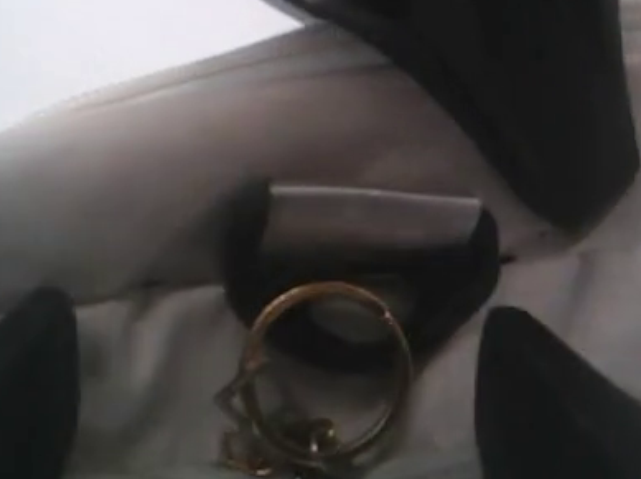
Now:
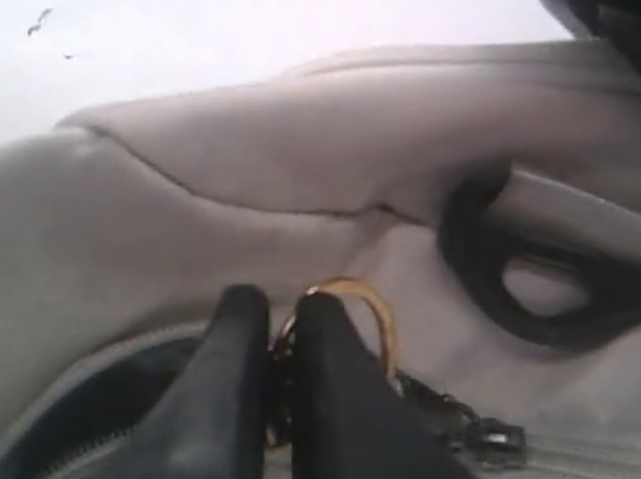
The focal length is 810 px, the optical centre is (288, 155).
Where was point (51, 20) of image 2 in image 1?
out of view
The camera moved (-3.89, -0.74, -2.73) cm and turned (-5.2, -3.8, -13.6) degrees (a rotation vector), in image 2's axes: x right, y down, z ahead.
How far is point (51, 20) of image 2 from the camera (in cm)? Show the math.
In image 1: out of view, so can't triangulate
Depth ≈ 30.8 cm
